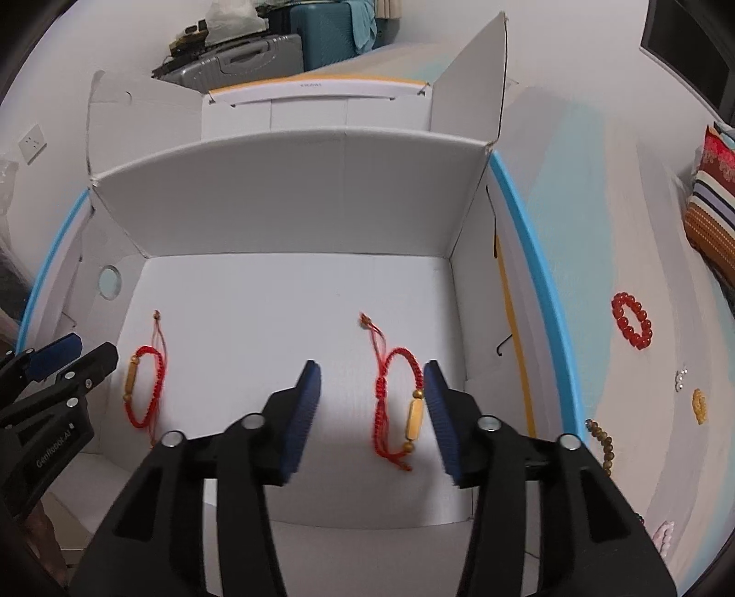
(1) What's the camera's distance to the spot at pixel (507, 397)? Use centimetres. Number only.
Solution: 13.3
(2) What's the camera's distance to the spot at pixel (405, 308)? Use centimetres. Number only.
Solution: 22.7
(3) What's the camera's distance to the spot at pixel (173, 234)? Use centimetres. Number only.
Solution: 21.5
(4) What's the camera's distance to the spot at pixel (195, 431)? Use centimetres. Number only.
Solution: 16.7
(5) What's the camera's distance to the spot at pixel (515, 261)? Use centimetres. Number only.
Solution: 13.0
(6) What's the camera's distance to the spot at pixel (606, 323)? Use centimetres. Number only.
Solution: 23.3
